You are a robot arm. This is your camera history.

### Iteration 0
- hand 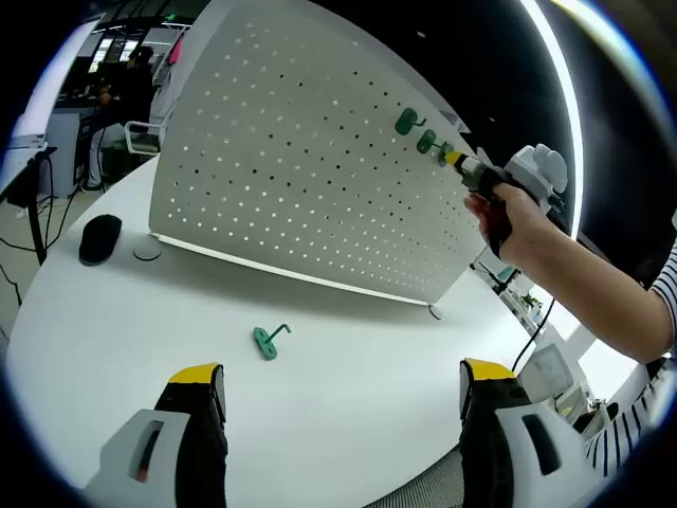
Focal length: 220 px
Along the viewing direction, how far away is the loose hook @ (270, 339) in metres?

0.249

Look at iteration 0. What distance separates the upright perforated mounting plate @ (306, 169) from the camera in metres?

0.286

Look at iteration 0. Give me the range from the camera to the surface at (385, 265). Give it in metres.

0.449


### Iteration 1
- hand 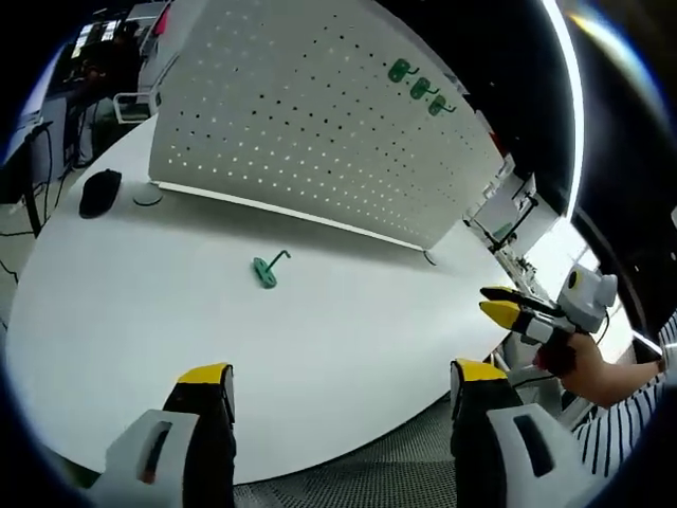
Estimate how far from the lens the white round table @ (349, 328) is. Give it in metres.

0.287


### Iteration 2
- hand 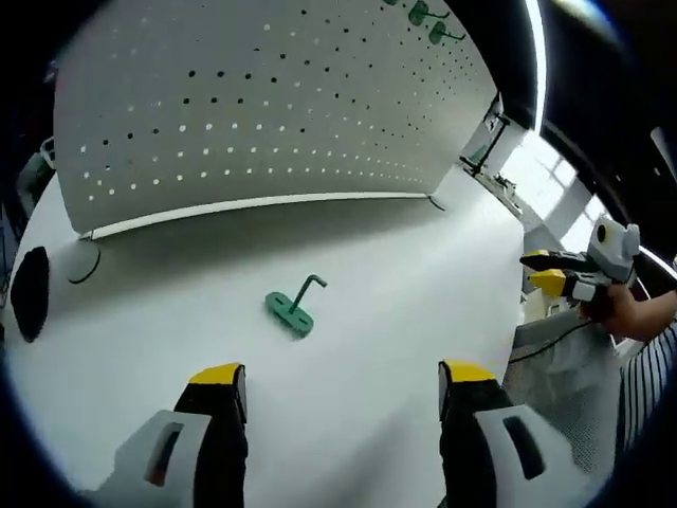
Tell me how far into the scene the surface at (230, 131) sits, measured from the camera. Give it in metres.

0.168

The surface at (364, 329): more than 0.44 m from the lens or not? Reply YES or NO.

NO

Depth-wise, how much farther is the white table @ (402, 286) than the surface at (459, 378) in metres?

0.179

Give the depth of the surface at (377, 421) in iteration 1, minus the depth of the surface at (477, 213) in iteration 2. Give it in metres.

-0.515


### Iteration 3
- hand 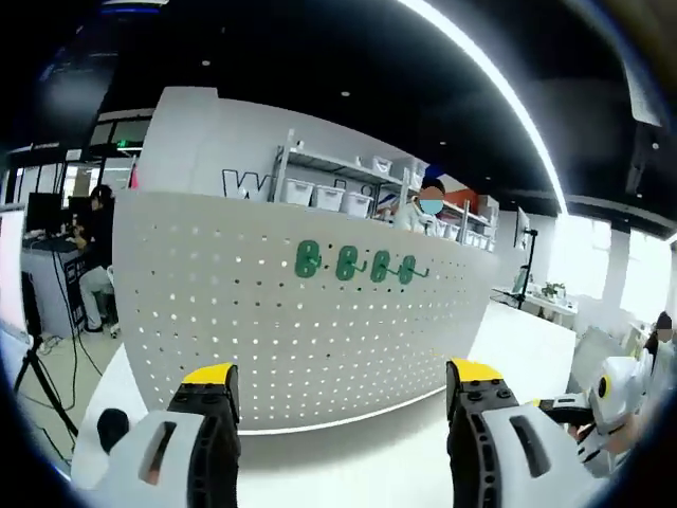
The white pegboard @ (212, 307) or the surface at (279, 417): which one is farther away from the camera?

surface at (279, 417)

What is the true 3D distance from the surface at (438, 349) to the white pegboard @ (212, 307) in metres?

0.426

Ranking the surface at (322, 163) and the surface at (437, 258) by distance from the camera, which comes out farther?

surface at (322, 163)

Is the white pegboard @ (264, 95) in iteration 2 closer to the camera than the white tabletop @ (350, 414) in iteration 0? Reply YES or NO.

YES

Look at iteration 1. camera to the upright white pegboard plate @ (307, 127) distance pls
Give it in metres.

0.286

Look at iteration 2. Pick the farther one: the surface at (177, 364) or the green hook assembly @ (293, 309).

green hook assembly @ (293, 309)

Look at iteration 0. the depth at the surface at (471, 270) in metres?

1.741

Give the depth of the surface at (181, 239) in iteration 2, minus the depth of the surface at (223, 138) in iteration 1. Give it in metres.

-0.069

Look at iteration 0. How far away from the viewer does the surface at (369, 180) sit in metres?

0.322

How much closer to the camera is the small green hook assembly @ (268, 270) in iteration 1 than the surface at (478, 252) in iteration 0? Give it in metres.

0.266

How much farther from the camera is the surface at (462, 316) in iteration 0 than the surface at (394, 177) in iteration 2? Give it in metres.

0.315

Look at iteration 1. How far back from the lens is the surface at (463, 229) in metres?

1.543

